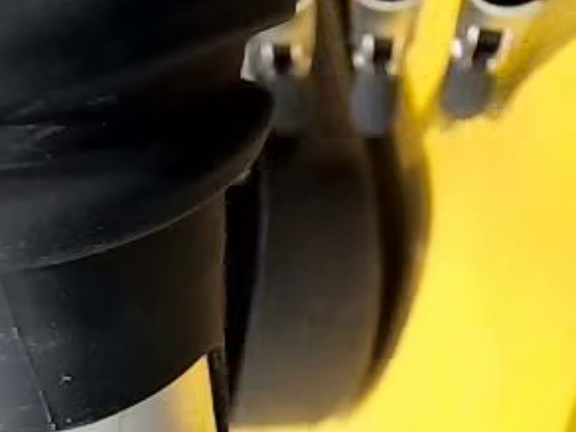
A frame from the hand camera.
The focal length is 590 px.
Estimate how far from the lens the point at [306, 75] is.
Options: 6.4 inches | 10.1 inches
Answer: 6.4 inches
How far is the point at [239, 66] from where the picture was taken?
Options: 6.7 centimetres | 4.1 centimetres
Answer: 6.7 centimetres
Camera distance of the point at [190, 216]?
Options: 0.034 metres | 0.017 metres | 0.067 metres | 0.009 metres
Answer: 0.067 metres
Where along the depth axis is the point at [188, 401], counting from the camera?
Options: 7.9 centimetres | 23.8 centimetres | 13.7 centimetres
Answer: 7.9 centimetres
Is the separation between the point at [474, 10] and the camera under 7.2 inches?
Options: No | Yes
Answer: Yes
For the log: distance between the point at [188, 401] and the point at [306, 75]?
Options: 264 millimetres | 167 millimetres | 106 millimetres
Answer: 106 millimetres
